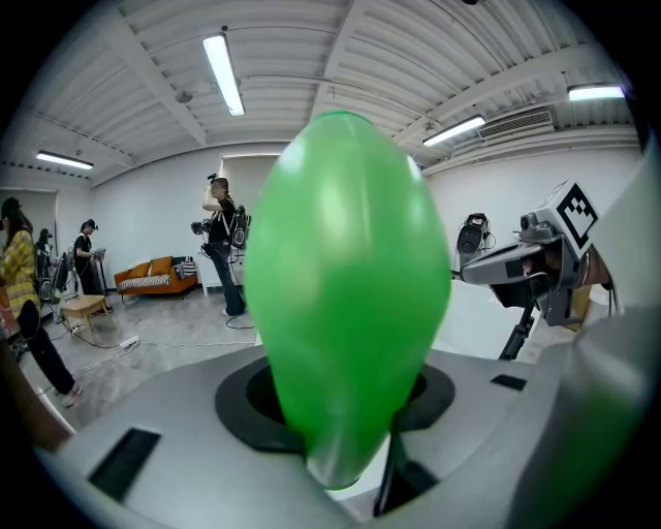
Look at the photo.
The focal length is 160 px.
I need to know which is nearer the camera, the point at (416, 130) or the point at (205, 321). Tell me briefly.
The point at (205, 321), I think.
The point at (196, 213) or the point at (188, 300): which one is nearer the camera? Answer in a sentence.
It's the point at (188, 300).
I'm checking: the point at (205, 303) further than 3 m from the camera?
no
